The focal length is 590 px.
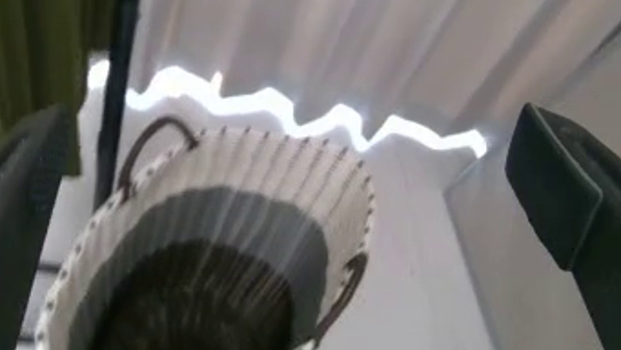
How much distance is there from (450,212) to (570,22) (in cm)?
53.8

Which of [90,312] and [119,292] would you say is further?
[119,292]

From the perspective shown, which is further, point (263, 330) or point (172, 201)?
point (263, 330)

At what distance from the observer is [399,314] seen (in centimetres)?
132.0

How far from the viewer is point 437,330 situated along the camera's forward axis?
4.362 ft

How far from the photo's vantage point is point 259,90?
149.6cm

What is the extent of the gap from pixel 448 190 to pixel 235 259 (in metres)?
0.710

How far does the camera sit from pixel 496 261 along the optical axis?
1.443 metres

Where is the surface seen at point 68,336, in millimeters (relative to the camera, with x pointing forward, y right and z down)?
(728, -307, 205)

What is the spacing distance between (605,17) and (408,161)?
573 mm

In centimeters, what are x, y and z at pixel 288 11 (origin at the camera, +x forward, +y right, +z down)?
(130.9, -5.0, -36.8)

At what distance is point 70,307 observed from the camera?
708 mm

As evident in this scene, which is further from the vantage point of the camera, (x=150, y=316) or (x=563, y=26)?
(x=563, y=26)

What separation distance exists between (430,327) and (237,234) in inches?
20.42

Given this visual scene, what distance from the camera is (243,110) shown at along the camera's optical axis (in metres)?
1.511

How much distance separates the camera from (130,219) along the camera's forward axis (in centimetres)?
82.7

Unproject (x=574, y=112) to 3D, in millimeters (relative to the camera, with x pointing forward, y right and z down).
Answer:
(1333, 571, -139)

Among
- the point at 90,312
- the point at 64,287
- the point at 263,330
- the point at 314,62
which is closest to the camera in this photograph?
the point at 64,287

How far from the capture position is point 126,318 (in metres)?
1.055

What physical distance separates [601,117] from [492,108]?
0.393 meters

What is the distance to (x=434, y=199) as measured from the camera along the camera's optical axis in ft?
5.171

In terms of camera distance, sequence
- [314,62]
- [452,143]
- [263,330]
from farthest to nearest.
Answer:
1. [452,143]
2. [314,62]
3. [263,330]

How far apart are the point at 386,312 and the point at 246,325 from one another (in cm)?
33.0
